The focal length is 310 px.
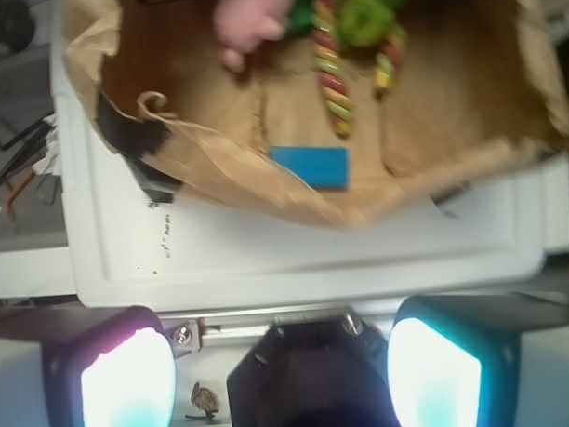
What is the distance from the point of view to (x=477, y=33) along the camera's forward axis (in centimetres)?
23.4

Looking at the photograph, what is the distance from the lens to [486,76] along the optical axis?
234mm

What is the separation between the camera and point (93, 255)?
0.906ft

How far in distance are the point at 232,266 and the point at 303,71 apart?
0.180m

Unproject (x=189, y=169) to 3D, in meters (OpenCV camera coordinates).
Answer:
(-0.044, -0.020, 0.141)

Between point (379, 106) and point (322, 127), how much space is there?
0.173 feet

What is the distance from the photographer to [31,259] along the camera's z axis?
0.311 meters

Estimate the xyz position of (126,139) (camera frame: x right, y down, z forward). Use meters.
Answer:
(-0.071, -0.034, 0.134)

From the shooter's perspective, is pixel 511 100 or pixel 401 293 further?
pixel 401 293

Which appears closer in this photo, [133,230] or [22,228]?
[133,230]

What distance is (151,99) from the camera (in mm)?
122

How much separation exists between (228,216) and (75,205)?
14.8 centimetres

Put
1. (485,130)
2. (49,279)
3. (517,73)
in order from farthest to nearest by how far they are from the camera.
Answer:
(49,279)
(485,130)
(517,73)

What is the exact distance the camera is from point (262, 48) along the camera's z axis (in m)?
0.259

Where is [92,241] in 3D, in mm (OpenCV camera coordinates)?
(-181, 26, 276)

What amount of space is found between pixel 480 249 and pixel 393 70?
174 mm

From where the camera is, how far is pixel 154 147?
135 millimetres

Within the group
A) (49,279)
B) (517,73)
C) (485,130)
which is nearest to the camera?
(517,73)

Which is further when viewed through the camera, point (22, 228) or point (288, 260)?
point (22, 228)

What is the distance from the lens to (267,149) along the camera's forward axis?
0.846ft

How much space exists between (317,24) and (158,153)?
0.173 m

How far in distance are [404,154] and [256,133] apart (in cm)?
12.5

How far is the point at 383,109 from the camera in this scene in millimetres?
262
